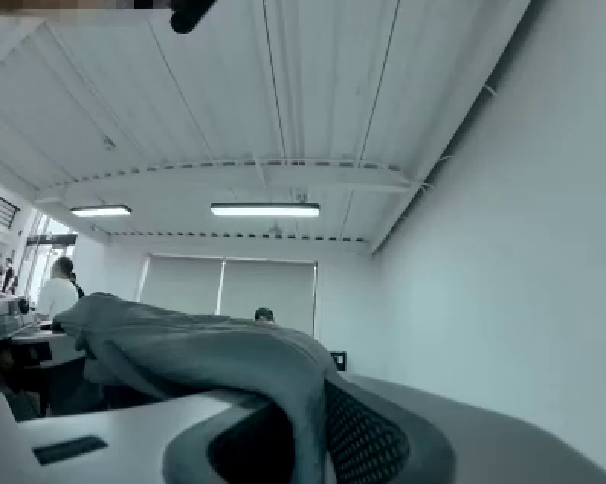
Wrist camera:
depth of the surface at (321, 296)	3634 millimetres.
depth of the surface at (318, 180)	2133 millimetres.
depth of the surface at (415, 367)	2011 millimetres.
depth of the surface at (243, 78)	1399 millimetres.
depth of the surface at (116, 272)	4008 millimetres.
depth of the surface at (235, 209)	2307 millimetres.
